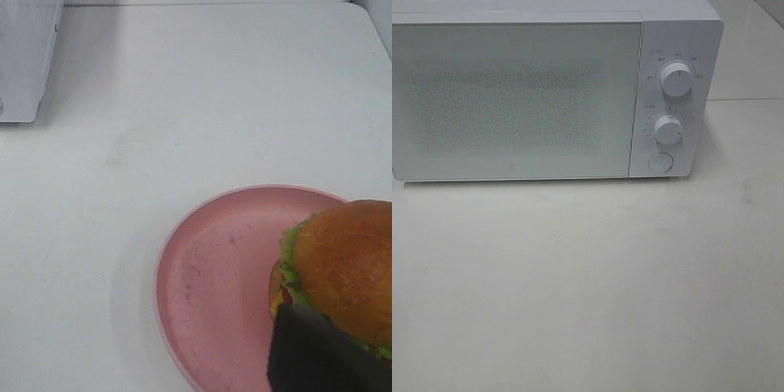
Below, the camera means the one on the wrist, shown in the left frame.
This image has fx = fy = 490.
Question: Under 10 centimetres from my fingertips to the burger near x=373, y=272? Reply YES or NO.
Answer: NO

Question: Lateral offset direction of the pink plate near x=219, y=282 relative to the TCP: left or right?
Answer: right

